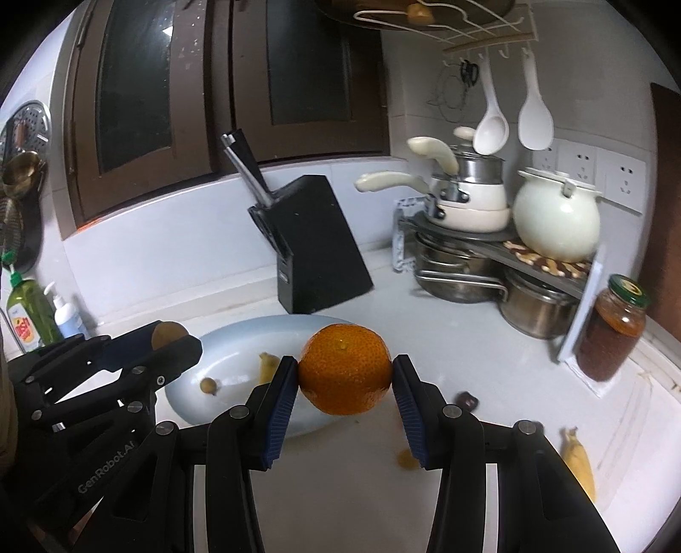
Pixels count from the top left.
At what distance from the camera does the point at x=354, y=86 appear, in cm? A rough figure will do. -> 47 cm
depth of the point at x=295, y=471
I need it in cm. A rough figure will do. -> 22 cm
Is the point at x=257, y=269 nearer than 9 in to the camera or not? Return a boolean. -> false
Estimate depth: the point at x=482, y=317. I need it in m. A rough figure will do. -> 0.42 m
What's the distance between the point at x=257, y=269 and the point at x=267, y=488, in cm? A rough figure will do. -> 40 cm
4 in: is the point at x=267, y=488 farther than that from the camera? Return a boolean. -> true
